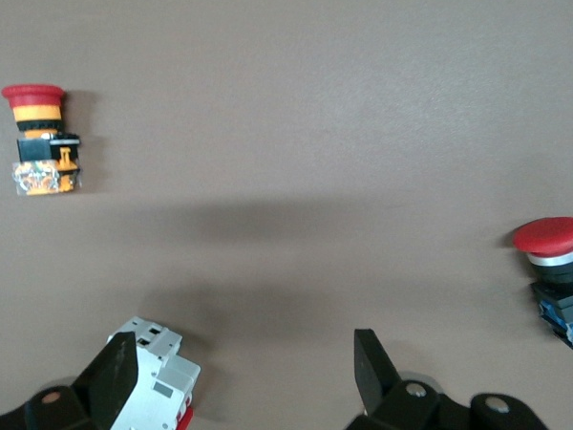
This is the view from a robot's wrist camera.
On which side, left or right, of the fingers is the red-capped button seen at (546,236)?

right

Please tell me how far I should go up or down in the tool frame to center on the red-capped button seen at (546,236). Give it in mm.

up: 33 mm

The red-capped button seen at (546,236): still ahead of the fingertips after they advance 27 mm in the direction they face? Answer yes or no.

yes

